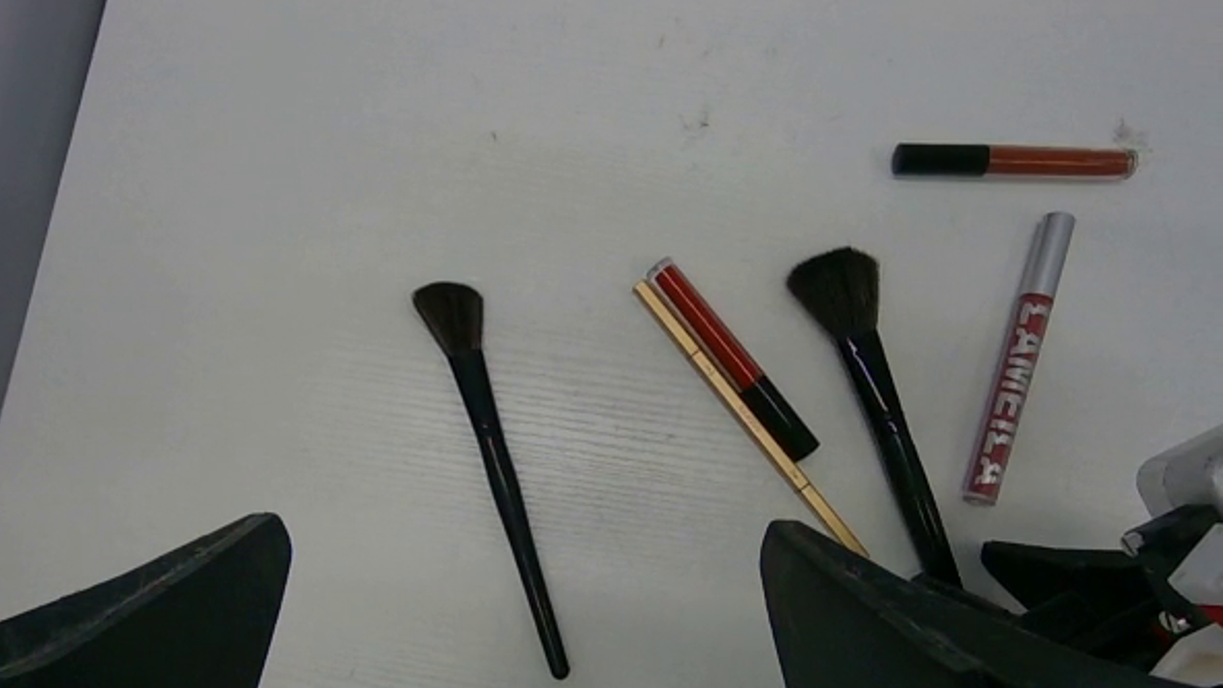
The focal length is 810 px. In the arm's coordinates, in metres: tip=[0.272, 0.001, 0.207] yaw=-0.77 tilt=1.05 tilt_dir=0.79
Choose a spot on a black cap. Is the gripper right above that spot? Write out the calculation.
Black cap: pixel (941, 160)
Where the gripper would land: (539, 555)
Offset right in the image ~ 0.174 m
Offset up in the image ~ 0.171 m
Image right, in the arm's axes = (cos(yaw), sin(yaw)) = (cos(-0.77), sin(-0.77)) = (0.718, -0.696)
Image up, in the arm's axes = (-sin(yaw), cos(yaw)) = (0.696, 0.718)
Move = offset right * image right + offset up * image up = 0.174 * (0.718, -0.696) + 0.171 * (0.696, 0.718) = (0.244, 0.002) m
Target = tip + move = (0.272, 0.001) + (0.244, 0.002) = (0.516, 0.003) m
Length of the move = sqrt(0.244**2 + 0.002**2) = 0.244 m
Lined up (within 0.02 m)? 0.244 >= 0.02, so no
